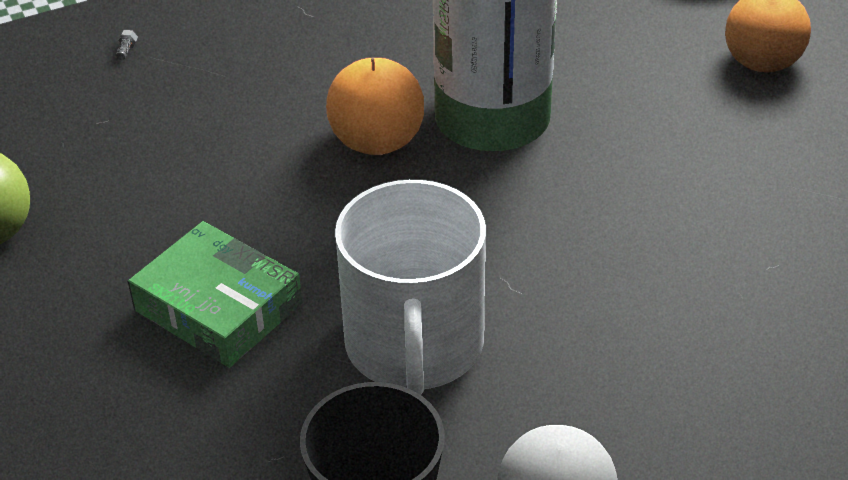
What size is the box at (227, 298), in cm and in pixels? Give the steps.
Physical span ≈ 9.1 cm
Opposite edges: (158, 256), (274, 327)
Apparent span = √((274 - 158)² + (327 - 256)²) = 136 px
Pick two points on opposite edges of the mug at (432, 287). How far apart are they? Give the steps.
Physical span ≈ 8.7 cm
Opposite edges: (340, 287), (484, 287)
Apparent span = 484 - 340 = 144 px
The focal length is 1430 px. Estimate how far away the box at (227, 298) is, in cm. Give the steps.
Distance = focal length × physical span / apparent span = 1430 × 9.1 / 136 = 95.7 cm
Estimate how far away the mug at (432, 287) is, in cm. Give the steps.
Distance = focal length × physical span / apparent span = 1430 × 8.7 / 144 = 86.4 cm
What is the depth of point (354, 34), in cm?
116.6
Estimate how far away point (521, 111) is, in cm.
103.6
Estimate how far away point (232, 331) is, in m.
0.89
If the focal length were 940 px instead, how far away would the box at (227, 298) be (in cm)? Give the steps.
Distance = focal length × physical span / apparent span = 940 × 9.1 / 136 = 62.9 cm
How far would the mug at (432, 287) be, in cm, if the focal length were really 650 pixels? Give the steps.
Distance = focal length × physical span / apparent span = 650 × 8.7 / 144 = 39.3 cm
